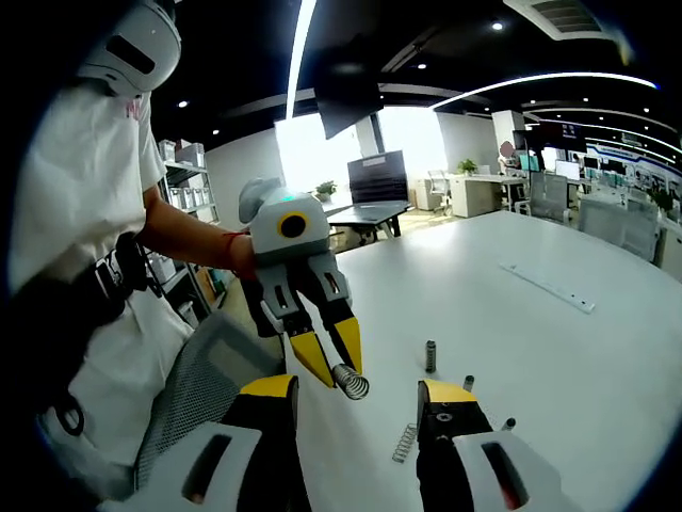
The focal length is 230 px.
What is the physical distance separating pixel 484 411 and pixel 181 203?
8.275ft

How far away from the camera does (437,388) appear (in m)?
0.088

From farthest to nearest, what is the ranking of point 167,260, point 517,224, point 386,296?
1. point 167,260
2. point 517,224
3. point 386,296

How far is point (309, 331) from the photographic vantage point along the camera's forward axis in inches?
6.79

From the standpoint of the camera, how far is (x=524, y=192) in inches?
114.58

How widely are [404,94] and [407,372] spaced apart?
16.822ft

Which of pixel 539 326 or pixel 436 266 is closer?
pixel 539 326

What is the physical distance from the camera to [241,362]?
314 mm

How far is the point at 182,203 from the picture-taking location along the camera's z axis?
1.714 m

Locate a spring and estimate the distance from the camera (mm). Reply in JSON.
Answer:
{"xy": [404, 443], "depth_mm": 207}

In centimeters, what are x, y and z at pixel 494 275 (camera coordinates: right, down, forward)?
(36.0, 0.7, 48.9)

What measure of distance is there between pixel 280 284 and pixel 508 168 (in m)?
4.665

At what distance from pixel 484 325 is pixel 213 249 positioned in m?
0.459

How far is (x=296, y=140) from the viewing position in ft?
11.646

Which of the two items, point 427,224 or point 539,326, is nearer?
point 539,326

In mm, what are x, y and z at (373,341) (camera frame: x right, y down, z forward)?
(38, 123, 389)

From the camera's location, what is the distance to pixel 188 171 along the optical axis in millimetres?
1944

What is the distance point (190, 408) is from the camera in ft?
0.585
